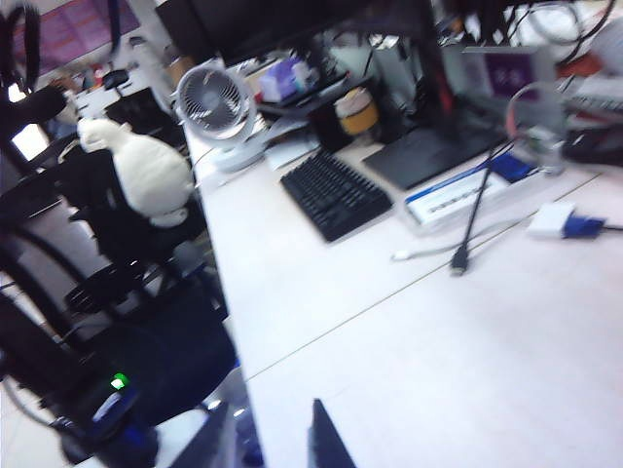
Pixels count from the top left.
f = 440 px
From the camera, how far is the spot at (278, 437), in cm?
46.3cm
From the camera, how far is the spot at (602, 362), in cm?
38.9cm
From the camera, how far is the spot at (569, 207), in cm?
55.4cm
